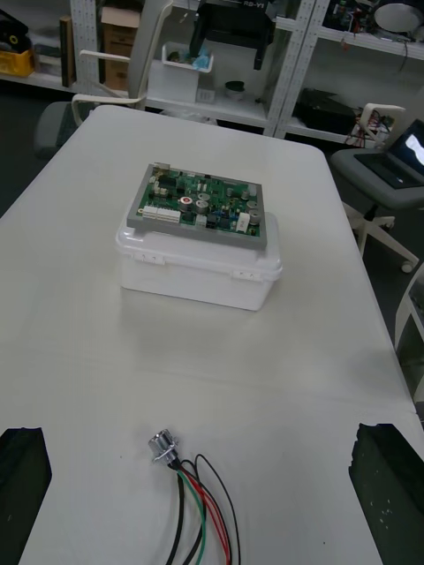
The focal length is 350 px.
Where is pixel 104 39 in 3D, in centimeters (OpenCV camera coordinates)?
(-70.0, -162.7, 230.0)

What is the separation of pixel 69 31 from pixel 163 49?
24.46 inches

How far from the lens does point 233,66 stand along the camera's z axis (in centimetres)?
278.4

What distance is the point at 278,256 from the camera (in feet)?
1.748

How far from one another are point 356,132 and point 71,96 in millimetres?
2286

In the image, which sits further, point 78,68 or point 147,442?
point 78,68

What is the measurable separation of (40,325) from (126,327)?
0.410 ft

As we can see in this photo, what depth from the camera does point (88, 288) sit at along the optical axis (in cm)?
57.3

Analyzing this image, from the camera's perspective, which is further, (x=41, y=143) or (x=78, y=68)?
(x=78, y=68)

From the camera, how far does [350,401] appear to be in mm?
508

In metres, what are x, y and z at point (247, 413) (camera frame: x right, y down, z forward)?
(0.052, 0.179, 0.465)

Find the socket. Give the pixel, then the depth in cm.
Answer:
[163, 446], 40.9 cm

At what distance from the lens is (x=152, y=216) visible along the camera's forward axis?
483 millimetres

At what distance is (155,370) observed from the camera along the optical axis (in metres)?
0.487

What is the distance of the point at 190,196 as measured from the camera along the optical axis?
20.90 inches

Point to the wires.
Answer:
(202, 515)

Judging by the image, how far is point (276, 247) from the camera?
21.52 inches

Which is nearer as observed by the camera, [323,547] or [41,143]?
[323,547]

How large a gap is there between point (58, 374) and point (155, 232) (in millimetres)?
233
